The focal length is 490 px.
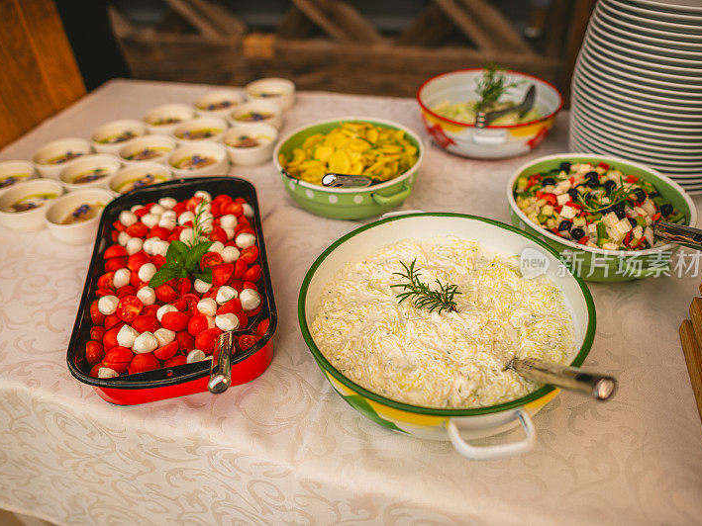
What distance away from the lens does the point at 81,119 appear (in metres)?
1.72

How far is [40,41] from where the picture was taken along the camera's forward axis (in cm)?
165

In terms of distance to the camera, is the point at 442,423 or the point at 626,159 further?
the point at 626,159

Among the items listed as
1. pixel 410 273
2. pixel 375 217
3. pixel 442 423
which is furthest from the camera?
pixel 375 217

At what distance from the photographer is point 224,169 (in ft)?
4.60

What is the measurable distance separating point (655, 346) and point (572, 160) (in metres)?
0.48

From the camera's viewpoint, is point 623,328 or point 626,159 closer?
point 623,328

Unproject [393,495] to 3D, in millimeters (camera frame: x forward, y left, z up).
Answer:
(715, -62, -339)

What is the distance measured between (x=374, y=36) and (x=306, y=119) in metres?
1.97

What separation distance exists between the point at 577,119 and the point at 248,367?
104 centimetres

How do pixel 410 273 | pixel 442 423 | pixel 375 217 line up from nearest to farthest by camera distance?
pixel 442 423
pixel 410 273
pixel 375 217

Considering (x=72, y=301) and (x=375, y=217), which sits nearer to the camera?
(x=72, y=301)

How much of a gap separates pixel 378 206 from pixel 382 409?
0.59m

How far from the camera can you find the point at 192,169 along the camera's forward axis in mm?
1357

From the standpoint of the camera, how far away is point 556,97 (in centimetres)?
143

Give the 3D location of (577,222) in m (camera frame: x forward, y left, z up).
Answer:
(1.00, -0.46, 0.08)

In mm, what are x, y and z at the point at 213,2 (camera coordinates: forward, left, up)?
(3629, 1020, 1934)

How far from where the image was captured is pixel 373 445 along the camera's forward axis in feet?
2.51

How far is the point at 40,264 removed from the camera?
115 cm

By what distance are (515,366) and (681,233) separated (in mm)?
453

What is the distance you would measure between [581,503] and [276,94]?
5.14 ft

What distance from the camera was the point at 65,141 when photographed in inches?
59.6

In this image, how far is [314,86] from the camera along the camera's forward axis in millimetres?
3387
